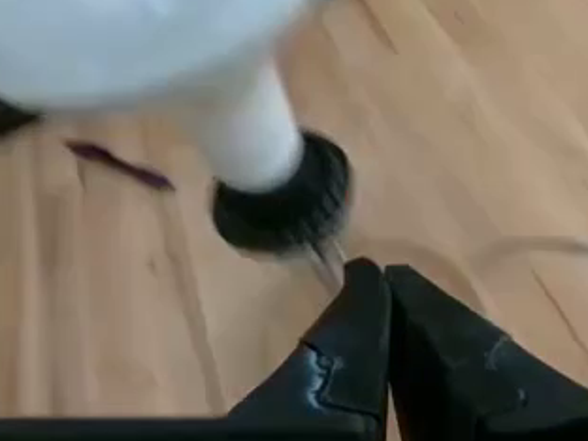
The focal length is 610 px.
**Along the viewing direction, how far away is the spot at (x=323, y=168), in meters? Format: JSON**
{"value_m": 0.219}

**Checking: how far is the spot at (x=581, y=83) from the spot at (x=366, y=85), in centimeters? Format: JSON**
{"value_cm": 17.0}

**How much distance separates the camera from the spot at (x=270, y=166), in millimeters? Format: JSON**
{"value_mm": 202}

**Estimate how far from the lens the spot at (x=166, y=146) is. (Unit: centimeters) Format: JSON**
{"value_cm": 54.2}

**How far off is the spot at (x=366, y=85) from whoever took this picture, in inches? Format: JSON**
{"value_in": 20.1}

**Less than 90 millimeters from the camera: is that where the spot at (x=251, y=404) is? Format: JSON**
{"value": true}

